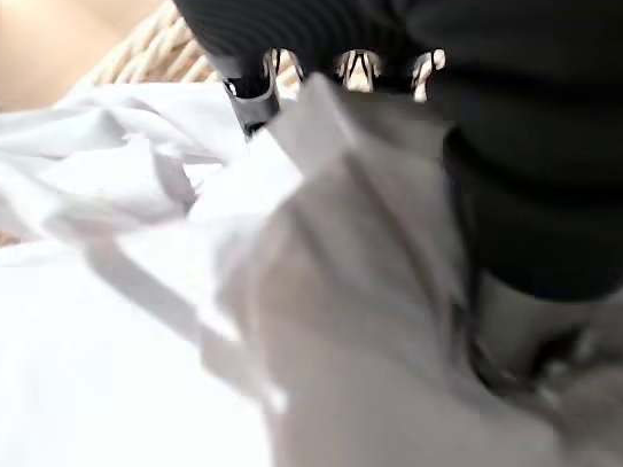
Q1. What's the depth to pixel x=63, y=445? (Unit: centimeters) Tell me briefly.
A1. Estimated at 11.8 centimeters.

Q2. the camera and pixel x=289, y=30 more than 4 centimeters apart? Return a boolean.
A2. true

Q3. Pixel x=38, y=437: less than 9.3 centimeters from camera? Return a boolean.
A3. false

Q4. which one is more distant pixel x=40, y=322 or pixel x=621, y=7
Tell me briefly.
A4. pixel x=40, y=322

